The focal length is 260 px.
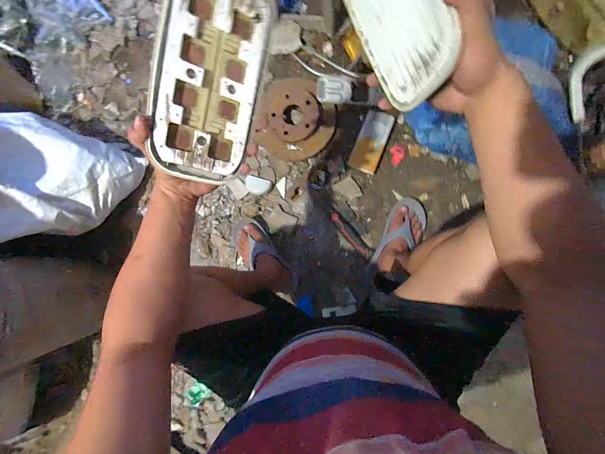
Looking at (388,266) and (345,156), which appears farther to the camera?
(345,156)

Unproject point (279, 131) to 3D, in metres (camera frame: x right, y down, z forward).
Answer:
(-0.067, -0.284, 0.768)

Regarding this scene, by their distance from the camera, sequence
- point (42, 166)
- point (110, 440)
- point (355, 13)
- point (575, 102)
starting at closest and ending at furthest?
point (110, 440) < point (355, 13) < point (575, 102) < point (42, 166)

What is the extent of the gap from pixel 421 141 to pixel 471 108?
38.9 cm

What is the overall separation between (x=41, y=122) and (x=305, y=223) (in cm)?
77.5

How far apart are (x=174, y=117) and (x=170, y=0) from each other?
117mm

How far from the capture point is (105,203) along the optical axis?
76.6 cm

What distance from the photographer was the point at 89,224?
73.8cm

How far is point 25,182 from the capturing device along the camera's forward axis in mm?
643

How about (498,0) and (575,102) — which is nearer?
(575,102)

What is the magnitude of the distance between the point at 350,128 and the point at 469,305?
23.33 inches

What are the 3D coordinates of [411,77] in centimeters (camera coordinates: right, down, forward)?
(12.2, -16.7, 28.8)

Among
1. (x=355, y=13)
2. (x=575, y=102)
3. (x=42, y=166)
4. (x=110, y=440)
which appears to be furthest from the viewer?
(x=42, y=166)

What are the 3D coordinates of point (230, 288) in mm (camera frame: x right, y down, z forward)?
(-138, 118, 492)

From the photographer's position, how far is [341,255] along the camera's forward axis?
79.7 cm

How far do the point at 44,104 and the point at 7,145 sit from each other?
1.258 ft

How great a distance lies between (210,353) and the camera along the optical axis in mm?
430

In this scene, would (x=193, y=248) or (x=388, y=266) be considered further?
(x=193, y=248)

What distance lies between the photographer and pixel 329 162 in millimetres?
804

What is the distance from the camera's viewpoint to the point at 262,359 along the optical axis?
1.578 feet

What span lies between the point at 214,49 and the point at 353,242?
60.3cm

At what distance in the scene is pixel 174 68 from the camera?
0.936ft

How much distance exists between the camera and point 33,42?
0.91 meters
